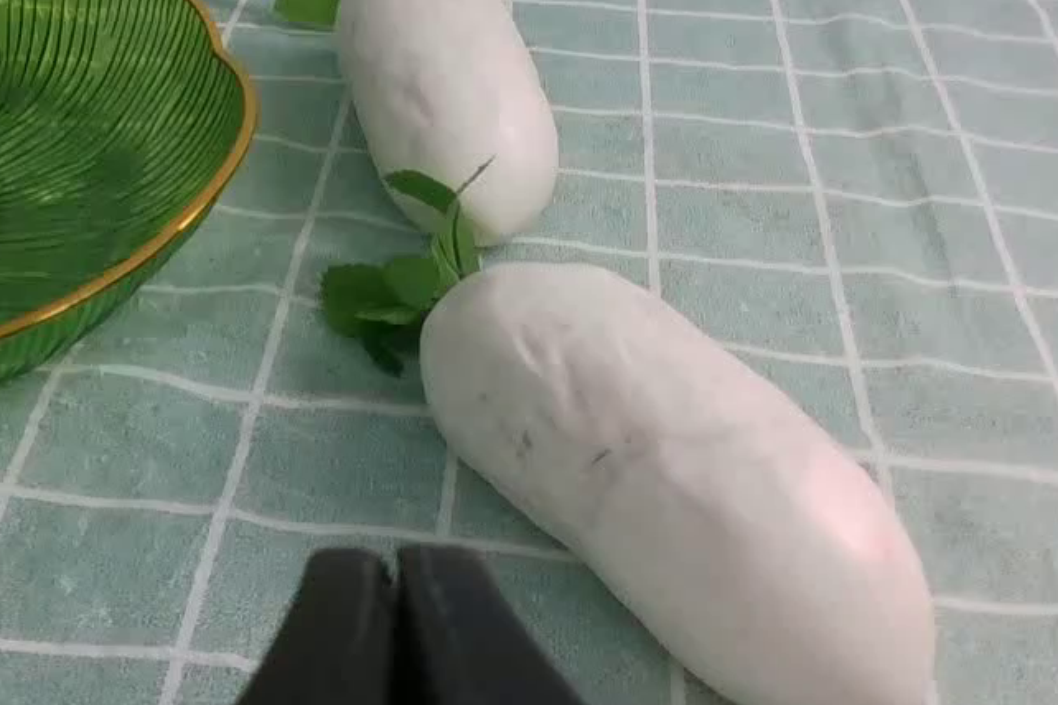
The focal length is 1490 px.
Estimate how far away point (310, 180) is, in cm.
45.0
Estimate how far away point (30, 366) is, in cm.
34.8
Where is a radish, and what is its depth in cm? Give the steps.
Position in the image: (618, 424)
Edge pixels: (561, 542), (733, 358)
Size in pixels = sqrt((733 - 561)^2 + (542 - 358)^2) = 252 px
True size ≈ 5.0 cm
Distance = focal length * true size / size in pixels = 1490 * 5.0 / 252 = 29.6 cm
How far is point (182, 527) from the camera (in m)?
0.325
